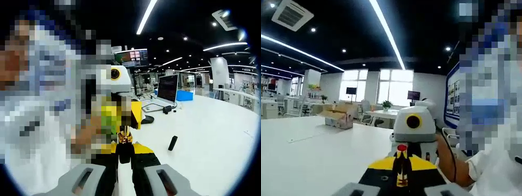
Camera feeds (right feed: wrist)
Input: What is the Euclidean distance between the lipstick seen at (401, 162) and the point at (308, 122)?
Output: 991 mm
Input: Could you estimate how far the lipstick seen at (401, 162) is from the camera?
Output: 99 mm
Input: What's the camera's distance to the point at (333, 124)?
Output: 810 mm
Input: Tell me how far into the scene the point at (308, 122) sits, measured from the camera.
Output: 745 mm
